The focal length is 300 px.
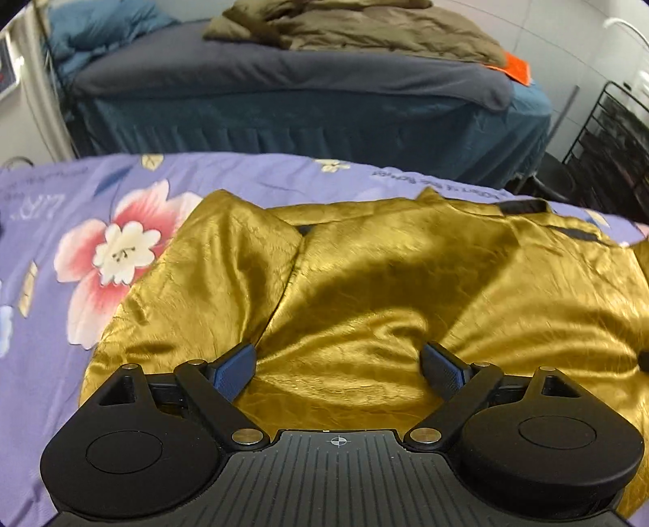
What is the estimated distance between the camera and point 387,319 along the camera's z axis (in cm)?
14.3

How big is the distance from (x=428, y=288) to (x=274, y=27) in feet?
2.552

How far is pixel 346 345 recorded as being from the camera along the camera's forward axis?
0.449 ft

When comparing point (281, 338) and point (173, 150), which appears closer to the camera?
point (281, 338)

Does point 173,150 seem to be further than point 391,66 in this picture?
Yes

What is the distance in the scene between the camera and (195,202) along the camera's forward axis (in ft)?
0.785

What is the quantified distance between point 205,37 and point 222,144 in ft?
1.227

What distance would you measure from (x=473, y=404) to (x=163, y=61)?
0.958 meters

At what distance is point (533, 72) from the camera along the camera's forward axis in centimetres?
82.5

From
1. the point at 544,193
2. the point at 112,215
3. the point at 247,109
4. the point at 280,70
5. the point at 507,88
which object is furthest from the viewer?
the point at 544,193

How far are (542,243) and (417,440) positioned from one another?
163 millimetres

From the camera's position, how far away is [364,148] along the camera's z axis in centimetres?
67.1

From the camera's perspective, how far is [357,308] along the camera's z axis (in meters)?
0.142

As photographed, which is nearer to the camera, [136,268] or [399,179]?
[136,268]

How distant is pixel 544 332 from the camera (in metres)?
0.136

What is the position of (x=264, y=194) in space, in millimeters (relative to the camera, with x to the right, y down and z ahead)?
(-61, -72, 254)

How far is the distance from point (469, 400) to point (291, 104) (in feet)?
2.339

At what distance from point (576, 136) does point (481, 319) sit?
1.422 meters

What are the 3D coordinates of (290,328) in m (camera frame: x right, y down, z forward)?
(-0.020, 0.024, 0.136)

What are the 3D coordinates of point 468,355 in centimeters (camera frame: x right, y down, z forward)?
(6.7, 4.0, 13.6)

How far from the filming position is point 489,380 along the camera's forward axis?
3.39 inches

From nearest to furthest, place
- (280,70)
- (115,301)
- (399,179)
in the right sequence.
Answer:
(115,301) < (399,179) < (280,70)

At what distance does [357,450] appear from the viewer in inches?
2.27
